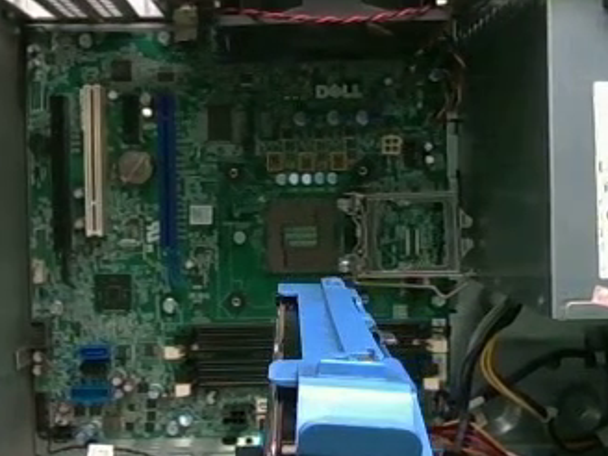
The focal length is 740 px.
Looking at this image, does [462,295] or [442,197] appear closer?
[442,197]

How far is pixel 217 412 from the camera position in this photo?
432mm

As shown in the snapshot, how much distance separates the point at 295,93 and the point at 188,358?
0.545ft

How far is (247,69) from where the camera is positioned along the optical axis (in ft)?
1.386

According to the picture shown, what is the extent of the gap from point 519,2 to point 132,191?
23.5cm

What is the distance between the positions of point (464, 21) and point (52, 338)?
11.76 inches

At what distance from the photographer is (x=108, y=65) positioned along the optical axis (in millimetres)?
420

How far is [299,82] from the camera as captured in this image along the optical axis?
1.390 ft

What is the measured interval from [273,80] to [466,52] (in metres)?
0.110

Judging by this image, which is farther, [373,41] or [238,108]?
[238,108]

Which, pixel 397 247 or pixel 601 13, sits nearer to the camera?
pixel 601 13

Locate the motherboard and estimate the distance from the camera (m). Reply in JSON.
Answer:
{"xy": [238, 206], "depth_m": 0.427}

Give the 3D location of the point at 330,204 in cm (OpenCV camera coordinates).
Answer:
(1.5, -1.4, 42.8)

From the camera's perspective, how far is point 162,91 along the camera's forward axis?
422 mm

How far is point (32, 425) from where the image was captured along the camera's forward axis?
429mm

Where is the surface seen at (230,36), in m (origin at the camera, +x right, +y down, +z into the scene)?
(-0.031, -0.082, 0.307)

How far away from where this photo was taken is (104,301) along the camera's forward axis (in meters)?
0.426

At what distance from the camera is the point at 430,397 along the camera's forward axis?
0.435m
